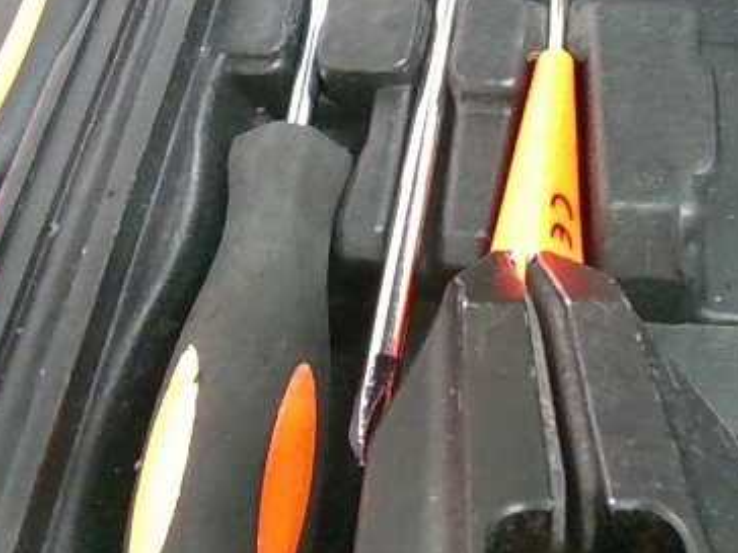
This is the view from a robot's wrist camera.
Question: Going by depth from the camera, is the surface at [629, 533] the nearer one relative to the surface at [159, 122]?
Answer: Yes

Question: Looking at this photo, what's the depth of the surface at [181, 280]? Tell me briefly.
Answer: 0.120 m from the camera.

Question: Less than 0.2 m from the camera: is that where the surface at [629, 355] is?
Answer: Yes

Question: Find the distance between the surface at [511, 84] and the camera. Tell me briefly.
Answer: Roughly 0.123 m from the viewpoint.

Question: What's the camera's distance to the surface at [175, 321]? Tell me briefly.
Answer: Close to 0.119 m.

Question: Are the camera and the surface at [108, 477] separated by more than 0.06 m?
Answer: Yes

